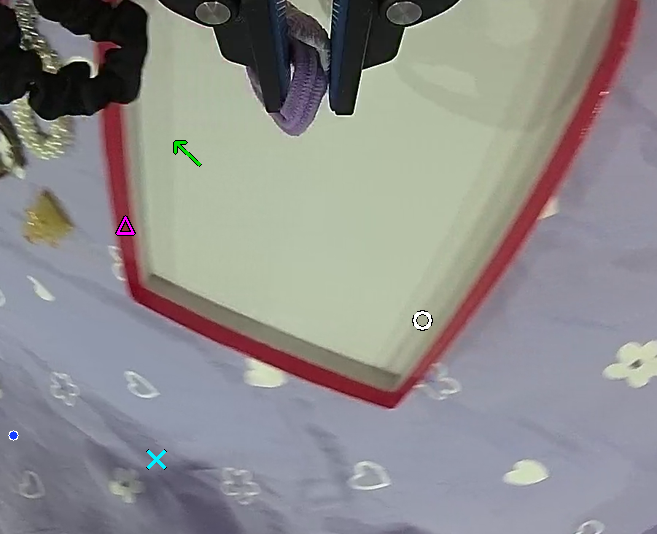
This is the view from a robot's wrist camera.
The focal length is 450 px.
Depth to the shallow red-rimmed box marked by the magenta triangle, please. 27.1 centimeters.
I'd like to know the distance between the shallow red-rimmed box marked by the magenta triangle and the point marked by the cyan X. 31.0 centimeters.
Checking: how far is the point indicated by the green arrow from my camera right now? 23.9 centimeters.
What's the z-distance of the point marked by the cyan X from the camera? 44.9 centimeters.
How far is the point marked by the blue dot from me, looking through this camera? 45.9 centimeters.
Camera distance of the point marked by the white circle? 27.2 centimeters.
